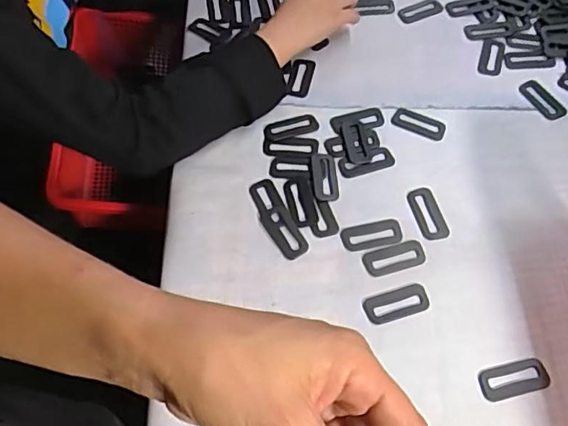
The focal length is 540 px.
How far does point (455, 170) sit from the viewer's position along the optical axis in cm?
58.2

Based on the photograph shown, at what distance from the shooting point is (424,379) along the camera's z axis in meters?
0.46

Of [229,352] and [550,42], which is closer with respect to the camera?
[229,352]

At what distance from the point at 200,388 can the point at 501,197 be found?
462 millimetres

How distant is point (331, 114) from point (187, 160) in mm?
172

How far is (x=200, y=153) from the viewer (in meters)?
0.60

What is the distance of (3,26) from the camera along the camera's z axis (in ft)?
1.56

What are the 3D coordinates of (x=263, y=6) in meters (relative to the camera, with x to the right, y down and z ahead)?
(-0.028, -0.283, 0.749)

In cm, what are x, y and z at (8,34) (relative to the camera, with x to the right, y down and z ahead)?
(-23.6, -15.2, 47.2)

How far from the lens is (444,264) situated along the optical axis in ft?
1.71

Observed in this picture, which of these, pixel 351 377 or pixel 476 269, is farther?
pixel 476 269

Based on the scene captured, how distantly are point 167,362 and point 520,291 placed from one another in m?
0.41

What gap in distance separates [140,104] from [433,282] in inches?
13.15

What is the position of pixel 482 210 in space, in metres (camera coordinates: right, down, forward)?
(0.204, -0.003, 0.553)

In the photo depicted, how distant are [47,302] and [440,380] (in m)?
0.35

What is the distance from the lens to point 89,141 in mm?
544

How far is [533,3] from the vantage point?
72.0 cm

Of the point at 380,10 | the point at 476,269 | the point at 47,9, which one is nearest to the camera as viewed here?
the point at 476,269

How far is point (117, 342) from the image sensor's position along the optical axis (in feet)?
0.66

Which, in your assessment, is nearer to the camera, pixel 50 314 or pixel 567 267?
pixel 50 314

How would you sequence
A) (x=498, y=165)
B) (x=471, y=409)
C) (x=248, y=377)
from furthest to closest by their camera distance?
1. (x=498, y=165)
2. (x=471, y=409)
3. (x=248, y=377)

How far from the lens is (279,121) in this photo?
62.0 cm

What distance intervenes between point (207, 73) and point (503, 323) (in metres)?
0.40
